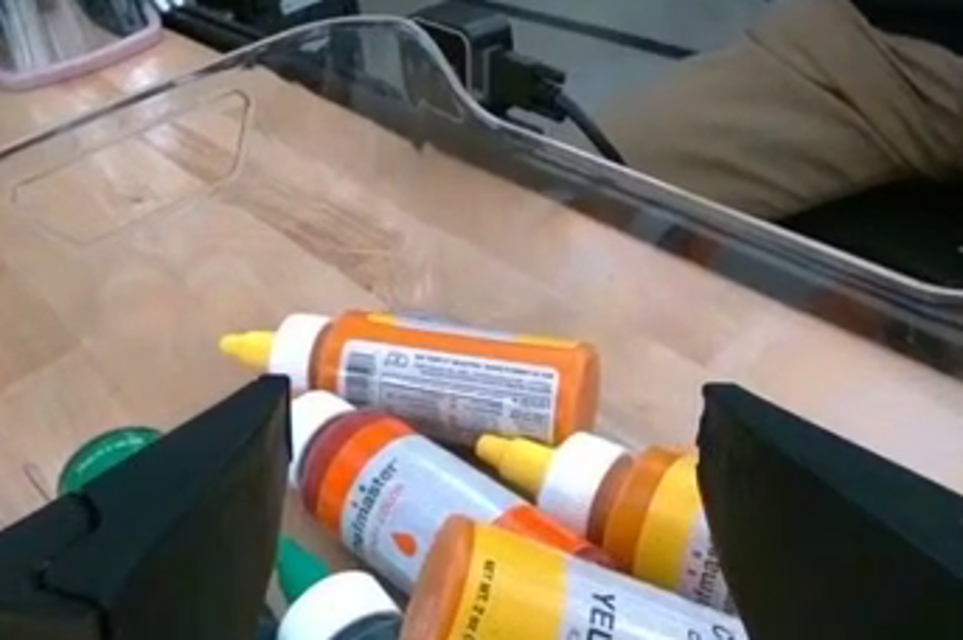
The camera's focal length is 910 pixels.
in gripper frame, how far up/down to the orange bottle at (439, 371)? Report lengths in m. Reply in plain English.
The TCP, moving up or down in gripper coordinates to center on the orange bottle at (439, 371), needs to go 0.067 m down.
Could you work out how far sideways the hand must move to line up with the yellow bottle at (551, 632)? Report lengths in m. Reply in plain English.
Measured left/right from the fingertips, the yellow bottle at (551, 632) sits 0.019 m to the right.
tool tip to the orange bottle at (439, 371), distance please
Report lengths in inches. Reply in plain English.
The distance separating the orange bottle at (439, 371) from the fingertips is 6.3 in.
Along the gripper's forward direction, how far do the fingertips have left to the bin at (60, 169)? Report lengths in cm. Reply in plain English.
Ignoring sideways offset, the bin at (60, 169) is ahead of the fingertips along the gripper's axis by 38.0 cm.
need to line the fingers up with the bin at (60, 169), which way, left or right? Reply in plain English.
Relative to the end effector, the bin at (60, 169) falls on the left.
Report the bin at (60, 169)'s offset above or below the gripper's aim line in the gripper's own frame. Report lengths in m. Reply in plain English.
For the arm to point straight at the bin at (60, 169), its up/down shift in the tool frame is 0.065 m down.
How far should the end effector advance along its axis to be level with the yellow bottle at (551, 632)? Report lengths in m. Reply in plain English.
The approach depth from the fingertips to the yellow bottle at (551, 632) is about 0.048 m.
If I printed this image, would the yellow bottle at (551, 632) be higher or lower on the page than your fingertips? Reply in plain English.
The yellow bottle at (551, 632) is lower in the image.
